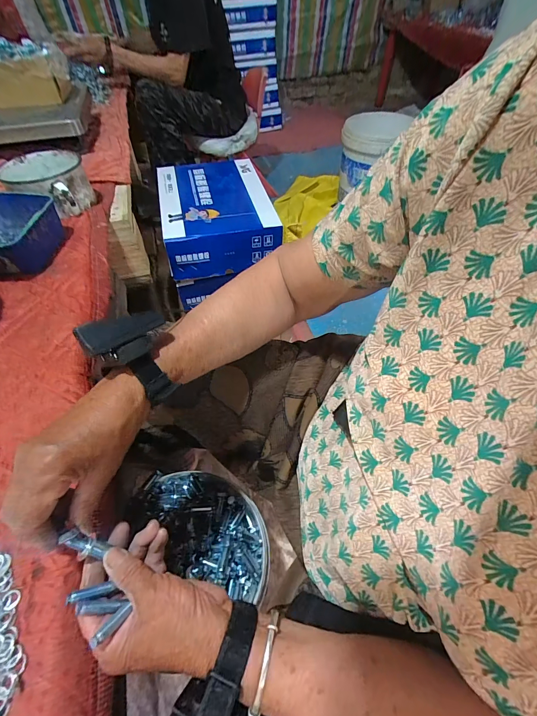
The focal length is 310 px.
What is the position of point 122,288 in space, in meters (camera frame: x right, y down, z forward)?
(-0.330, -0.157, 0.711)

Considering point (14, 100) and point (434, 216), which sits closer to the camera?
point (434, 216)

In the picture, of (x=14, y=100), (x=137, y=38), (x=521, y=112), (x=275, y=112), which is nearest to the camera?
(x=521, y=112)

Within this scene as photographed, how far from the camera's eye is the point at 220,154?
1.472 m

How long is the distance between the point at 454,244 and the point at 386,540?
0.776 ft

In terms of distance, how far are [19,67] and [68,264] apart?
1.947ft

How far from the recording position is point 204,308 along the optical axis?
1.116 feet

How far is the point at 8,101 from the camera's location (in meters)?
0.781

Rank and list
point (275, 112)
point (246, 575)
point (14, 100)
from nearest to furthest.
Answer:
1. point (246, 575)
2. point (14, 100)
3. point (275, 112)

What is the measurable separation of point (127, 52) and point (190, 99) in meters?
0.240

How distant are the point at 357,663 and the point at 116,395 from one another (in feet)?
0.915

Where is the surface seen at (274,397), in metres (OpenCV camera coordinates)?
(0.008, 0.052, 0.419)

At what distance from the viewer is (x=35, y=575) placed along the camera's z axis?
0.275 m

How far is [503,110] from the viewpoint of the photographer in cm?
17.3

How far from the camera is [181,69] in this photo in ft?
3.858

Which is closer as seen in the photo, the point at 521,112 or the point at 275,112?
the point at 521,112

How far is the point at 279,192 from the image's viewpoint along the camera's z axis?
176.8cm

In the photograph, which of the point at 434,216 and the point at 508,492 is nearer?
the point at 508,492

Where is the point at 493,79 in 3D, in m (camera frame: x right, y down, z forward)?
(0.128, -0.158, 0.178)

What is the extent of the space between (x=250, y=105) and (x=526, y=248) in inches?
75.51

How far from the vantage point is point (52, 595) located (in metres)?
0.270

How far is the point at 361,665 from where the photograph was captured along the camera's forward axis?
23.4 cm

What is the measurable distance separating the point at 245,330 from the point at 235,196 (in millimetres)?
665
